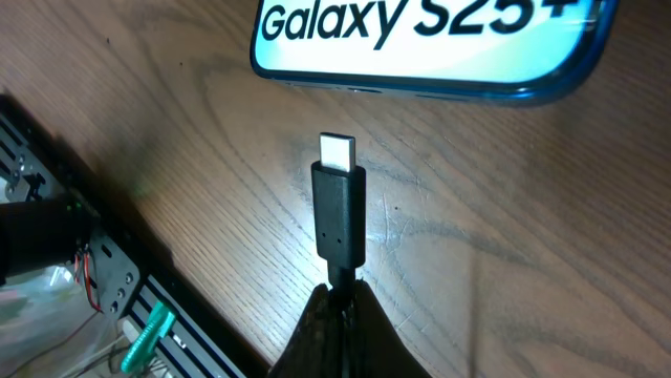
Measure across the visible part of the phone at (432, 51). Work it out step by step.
Physical span ≈ 7.3 cm
Opposite edges: (251, 51), (602, 51)
Span in the image = 602 - 251 = 351 px
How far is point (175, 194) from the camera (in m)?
0.308
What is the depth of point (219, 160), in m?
0.285
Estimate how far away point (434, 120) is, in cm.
22.0
